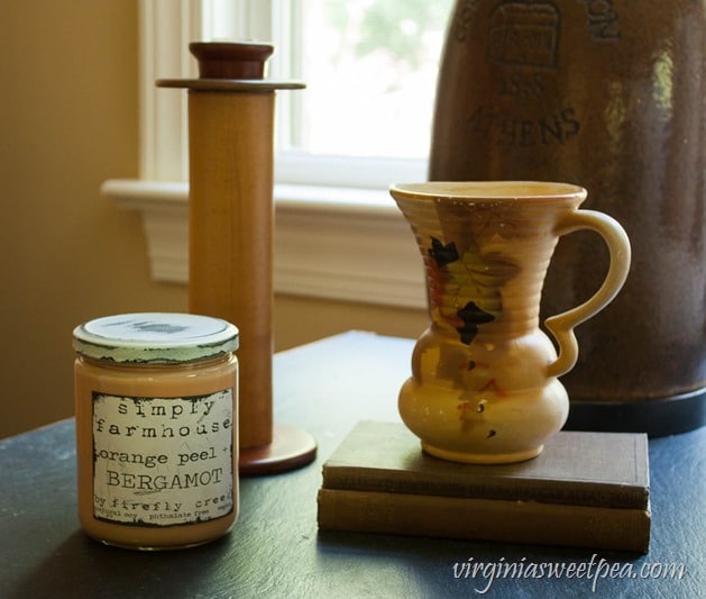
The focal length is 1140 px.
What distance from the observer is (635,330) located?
75cm

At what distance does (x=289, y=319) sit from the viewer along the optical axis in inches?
57.6

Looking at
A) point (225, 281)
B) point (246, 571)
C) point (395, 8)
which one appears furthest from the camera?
point (395, 8)

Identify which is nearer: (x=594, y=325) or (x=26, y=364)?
(x=594, y=325)

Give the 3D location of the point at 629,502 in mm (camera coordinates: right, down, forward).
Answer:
(136, 100, 562)

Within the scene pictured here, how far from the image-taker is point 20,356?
1.70 metres

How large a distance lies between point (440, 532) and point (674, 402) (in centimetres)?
26

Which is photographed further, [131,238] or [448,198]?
[131,238]

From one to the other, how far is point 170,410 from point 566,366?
0.67ft

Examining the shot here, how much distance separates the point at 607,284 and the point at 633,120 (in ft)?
0.65

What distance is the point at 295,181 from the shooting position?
1.55 metres

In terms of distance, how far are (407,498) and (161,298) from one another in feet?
3.36

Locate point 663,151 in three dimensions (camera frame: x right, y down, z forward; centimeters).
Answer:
(20, -10, 74)

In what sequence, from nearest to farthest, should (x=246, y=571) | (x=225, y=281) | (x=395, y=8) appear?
(x=246, y=571), (x=225, y=281), (x=395, y=8)

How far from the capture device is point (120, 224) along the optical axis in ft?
5.18

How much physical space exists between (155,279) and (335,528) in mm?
996

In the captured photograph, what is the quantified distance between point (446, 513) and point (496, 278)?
0.40 ft

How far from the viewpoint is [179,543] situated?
561 mm

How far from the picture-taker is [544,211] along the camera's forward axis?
0.56m

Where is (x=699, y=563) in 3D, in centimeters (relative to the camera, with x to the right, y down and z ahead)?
(17, 13, 56)

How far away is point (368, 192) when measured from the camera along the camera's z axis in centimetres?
141

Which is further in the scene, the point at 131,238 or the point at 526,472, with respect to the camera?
the point at 131,238

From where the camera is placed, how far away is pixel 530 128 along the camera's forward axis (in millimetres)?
740
